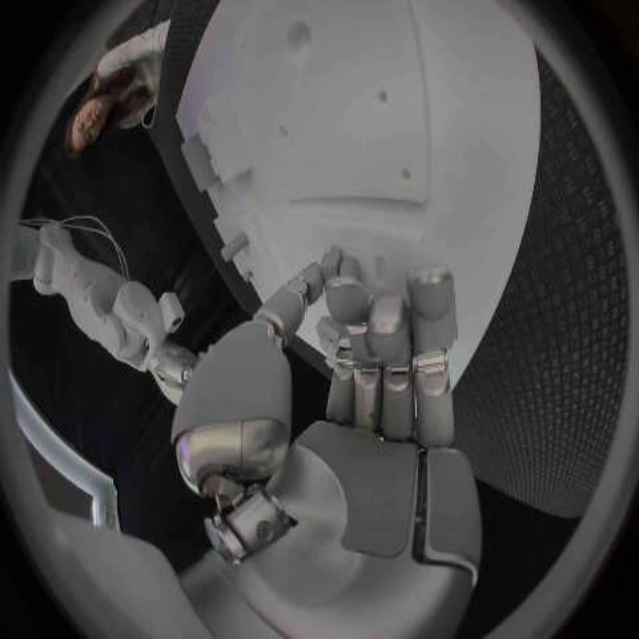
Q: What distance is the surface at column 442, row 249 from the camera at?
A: approx. 9 centimetres
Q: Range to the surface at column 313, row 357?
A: approx. 40 centimetres
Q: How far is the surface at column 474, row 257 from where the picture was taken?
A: approx. 8 centimetres
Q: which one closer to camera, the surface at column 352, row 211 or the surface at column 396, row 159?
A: the surface at column 396, row 159
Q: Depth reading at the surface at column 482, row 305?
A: approx. 9 centimetres
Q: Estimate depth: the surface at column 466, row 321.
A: approx. 10 centimetres
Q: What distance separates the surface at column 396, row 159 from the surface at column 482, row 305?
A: approx. 9 centimetres
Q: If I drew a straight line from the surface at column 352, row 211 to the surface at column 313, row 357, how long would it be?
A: approx. 32 centimetres
